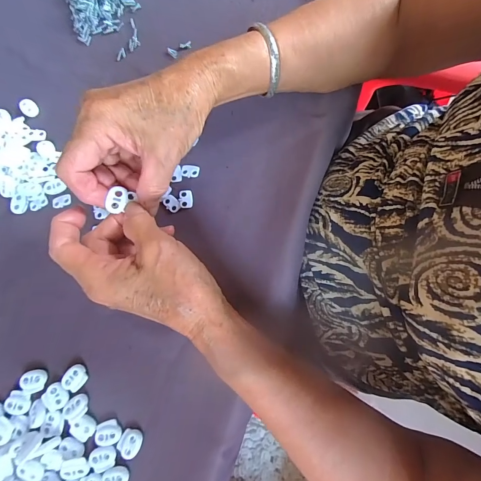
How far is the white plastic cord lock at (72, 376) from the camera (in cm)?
27.1
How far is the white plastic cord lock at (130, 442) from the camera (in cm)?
25.8
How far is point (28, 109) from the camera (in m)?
0.322
